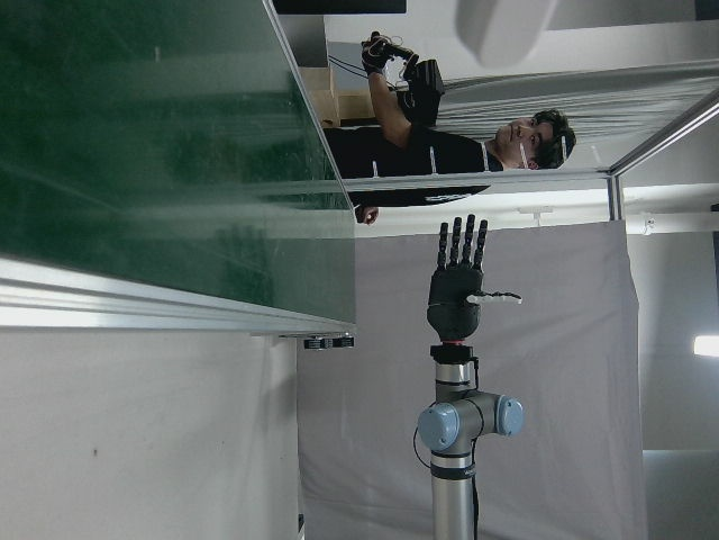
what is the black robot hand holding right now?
it's not holding anything, the hand is open and empty.
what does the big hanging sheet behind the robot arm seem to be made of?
some kind of fabric
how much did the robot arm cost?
can't tell from the photo
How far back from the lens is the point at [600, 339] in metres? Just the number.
1.42
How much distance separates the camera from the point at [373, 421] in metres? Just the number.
1.47
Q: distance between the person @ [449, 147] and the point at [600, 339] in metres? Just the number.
0.72
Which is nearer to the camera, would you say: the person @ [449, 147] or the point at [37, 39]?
point at [37, 39]
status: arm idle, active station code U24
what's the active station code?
the active station code is U24.
